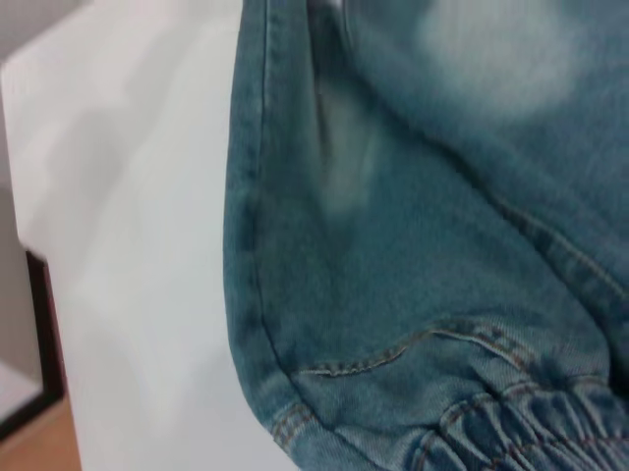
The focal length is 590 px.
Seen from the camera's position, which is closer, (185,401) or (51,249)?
(185,401)

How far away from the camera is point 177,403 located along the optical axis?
1.150ft

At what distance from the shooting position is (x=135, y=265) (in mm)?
435

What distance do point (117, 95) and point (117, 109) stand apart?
0.084ft

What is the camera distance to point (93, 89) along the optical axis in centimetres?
62.9

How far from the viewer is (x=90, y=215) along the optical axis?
1.618 feet

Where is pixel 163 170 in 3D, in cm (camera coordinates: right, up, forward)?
(-12.9, 5.5, 49.0)

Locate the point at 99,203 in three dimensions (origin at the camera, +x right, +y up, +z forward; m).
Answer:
(-0.184, 0.028, 0.498)

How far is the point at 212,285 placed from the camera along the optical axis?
394 millimetres

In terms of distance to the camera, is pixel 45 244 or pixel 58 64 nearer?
pixel 45 244

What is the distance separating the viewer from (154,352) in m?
0.379

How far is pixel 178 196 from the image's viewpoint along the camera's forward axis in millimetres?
462

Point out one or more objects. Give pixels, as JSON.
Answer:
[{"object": "curved stitched pocket", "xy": [413, 347]}]

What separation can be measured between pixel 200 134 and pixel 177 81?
10.2 cm

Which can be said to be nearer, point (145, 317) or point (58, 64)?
point (145, 317)

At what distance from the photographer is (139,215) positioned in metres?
0.467

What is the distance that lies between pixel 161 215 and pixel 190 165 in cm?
5.1

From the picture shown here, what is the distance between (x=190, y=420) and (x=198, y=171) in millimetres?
206
